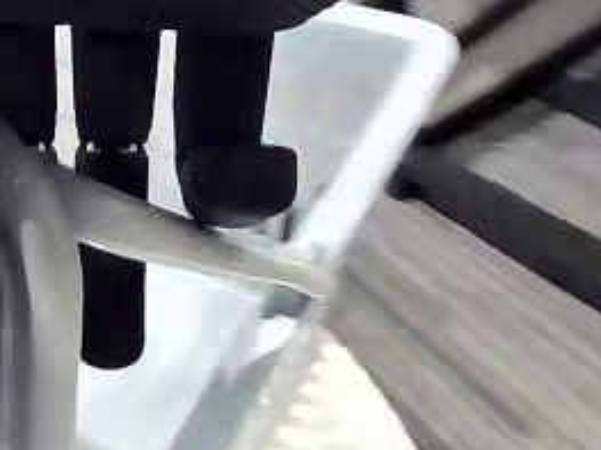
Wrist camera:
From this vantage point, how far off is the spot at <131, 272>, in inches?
4.8 in
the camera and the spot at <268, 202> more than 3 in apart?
yes
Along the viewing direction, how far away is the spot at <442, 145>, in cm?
92.2 cm
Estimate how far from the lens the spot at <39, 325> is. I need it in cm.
8.1 cm
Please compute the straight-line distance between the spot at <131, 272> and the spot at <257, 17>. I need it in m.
0.061 m
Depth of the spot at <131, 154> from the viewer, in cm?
11.8 cm
